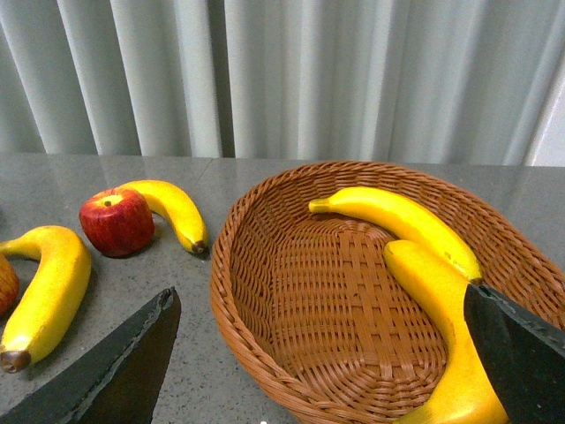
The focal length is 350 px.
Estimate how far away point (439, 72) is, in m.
0.571
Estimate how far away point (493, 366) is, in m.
0.088
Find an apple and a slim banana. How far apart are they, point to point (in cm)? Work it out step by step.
Apple: pixel (116, 216), depth ≈ 34.8 cm
Slim banana: pixel (401, 215), depth ≈ 36.2 cm
Offset across the image ≈ 28.7 cm
Depth offset = 36.2 - 34.8 = 1.4 cm
Straight-line distance = √(offset across the image² + depth offset²) = √(28.7² + 1.4²) = 28.7 cm
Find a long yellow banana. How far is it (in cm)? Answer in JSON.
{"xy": [38, 324], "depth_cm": 25.3}
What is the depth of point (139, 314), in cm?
8.5
